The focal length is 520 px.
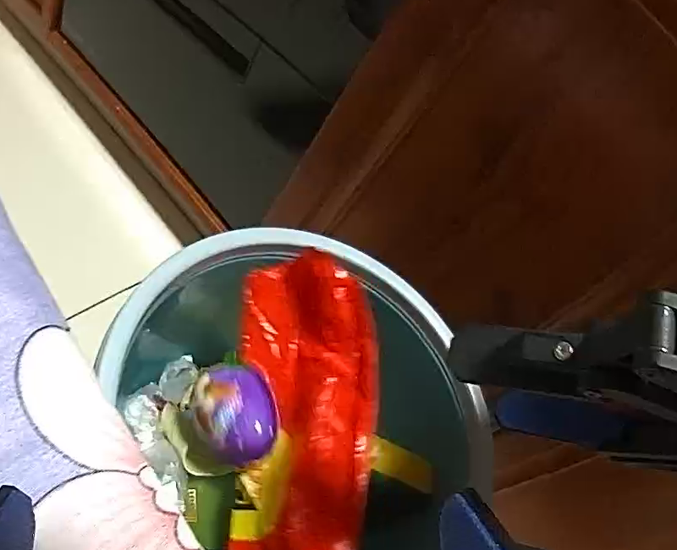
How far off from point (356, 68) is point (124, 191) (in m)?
0.493

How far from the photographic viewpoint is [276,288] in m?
0.287

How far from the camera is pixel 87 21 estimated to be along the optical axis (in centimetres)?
72.1

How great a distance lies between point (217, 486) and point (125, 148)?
723mm

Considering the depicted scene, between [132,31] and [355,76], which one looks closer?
[355,76]

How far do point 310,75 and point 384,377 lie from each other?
32.4 centimetres

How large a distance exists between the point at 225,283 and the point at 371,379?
10.3cm

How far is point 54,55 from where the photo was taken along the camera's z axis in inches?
32.07

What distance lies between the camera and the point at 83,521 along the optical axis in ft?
0.405

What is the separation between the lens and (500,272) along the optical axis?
466 mm

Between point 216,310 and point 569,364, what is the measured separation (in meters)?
0.239

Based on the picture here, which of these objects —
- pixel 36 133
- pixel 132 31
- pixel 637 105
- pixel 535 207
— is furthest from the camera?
pixel 36 133

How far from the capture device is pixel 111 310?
0.675 metres

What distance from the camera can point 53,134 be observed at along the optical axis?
79.7cm

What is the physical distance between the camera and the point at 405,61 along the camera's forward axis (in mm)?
438

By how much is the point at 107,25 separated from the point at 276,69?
364 mm

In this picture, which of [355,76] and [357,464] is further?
[355,76]

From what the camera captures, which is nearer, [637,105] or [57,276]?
[637,105]

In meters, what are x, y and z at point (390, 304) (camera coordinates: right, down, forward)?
(0.033, 0.018, 0.330)

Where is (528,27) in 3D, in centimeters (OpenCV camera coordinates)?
(15.6, -19.5, 35.7)

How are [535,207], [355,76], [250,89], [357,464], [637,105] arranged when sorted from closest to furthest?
[357,464] < [637,105] < [535,207] < [355,76] < [250,89]

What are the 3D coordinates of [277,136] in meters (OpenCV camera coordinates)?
(-0.064, -0.159, 0.577)

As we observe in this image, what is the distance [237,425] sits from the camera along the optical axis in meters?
0.251
